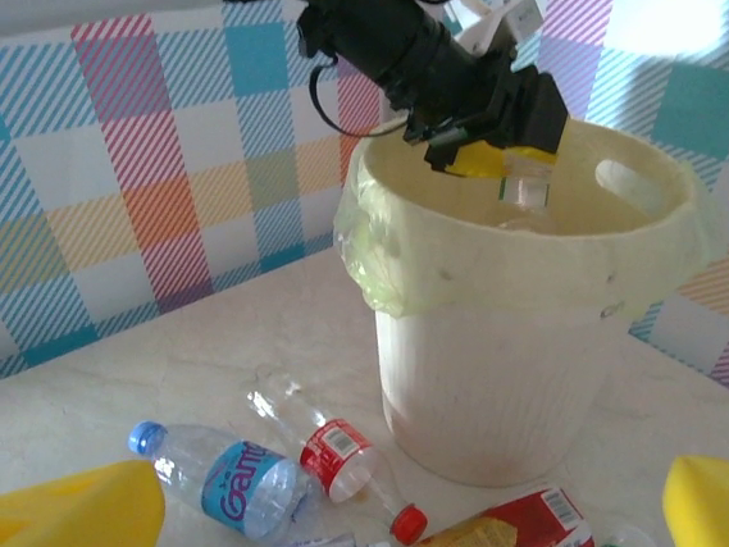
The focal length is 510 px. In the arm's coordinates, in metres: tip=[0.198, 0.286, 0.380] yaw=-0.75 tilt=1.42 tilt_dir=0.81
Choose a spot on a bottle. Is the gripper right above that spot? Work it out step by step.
Bottle: at (523, 191)
Spot straight below the gripper: below the image
Offset right in the image ≈ 0.096 m
Offset up in the image ≈ 0.325 m
Image right, in the arm's axes = (cos(yaw), sin(yaw)) = (cos(-0.75), sin(-0.75)) = (0.732, -0.682)
Image up, in the arm's axes = (-sin(yaw), cos(yaw)) = (0.682, 0.732)
Move = offset right * image right + offset up * image up = 0.096 * (0.732, -0.682) + 0.325 * (0.682, 0.732) = (0.292, 0.172) m
New position = tip + move = (0.198, 0.286) + (0.292, 0.172) = (0.490, 0.458) m
Length of the move = sqrt(0.292^2 + 0.172^2) = 0.339 m
Lined up (within 0.02 m)? 0.339 >= 0.02, so no
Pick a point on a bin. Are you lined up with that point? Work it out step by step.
Bin: at (511, 358)
Spot straight below the gripper: below the image
Offset right in the image ≈ 0.085 m
Offset up in the image ≈ 0.226 m
Image right, in the arm's axes = (cos(yaw), sin(yaw)) = (cos(-0.75), sin(-0.75)) = (0.732, -0.682)
Image up, in the arm's axes = (-sin(yaw), cos(yaw)) = (0.682, 0.732)
Move = offset right * image right + offset up * image up = 0.085 * (0.732, -0.682) + 0.226 * (0.682, 0.732) = (0.216, 0.107) m
New position = tip + move = (0.198, 0.286) + (0.216, 0.107) = (0.414, 0.393) m
Length of the move = sqrt(0.216^2 + 0.107^2) = 0.241 m
Lined up (within 0.02 m)? 0.241 >= 0.02, so no
